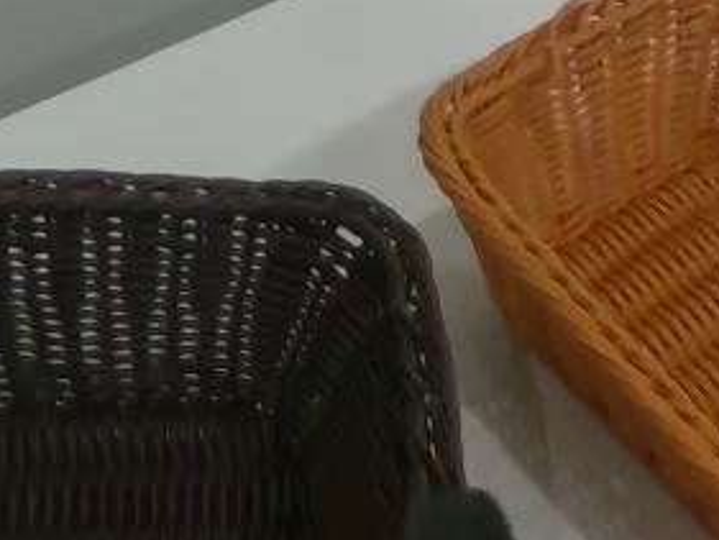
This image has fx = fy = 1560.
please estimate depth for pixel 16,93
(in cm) 72.3 centimetres
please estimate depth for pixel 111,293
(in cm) 52.7 centimetres
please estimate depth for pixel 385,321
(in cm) 49.1 centimetres
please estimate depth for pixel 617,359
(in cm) 48.7 centimetres
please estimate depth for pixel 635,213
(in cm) 63.6 centimetres
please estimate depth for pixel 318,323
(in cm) 53.3 centimetres
